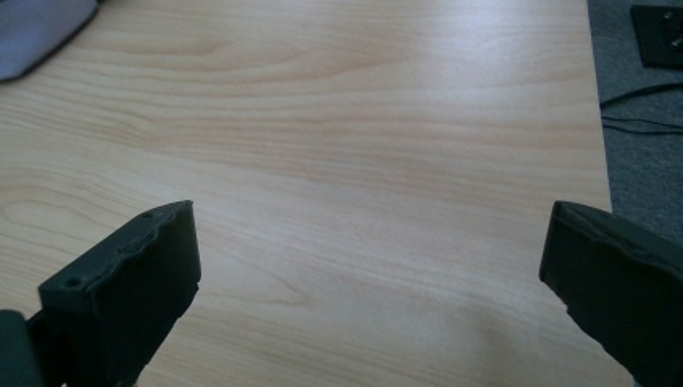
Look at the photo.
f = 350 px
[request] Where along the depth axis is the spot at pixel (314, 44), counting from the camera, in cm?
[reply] 20 cm
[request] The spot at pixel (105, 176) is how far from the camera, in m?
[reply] 0.17 m
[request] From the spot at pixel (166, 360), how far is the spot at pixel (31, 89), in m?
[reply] 0.19 m
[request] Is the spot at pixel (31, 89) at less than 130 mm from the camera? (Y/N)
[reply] N
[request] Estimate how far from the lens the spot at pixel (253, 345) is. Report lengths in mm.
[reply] 121 mm
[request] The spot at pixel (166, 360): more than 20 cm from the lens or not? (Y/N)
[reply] N
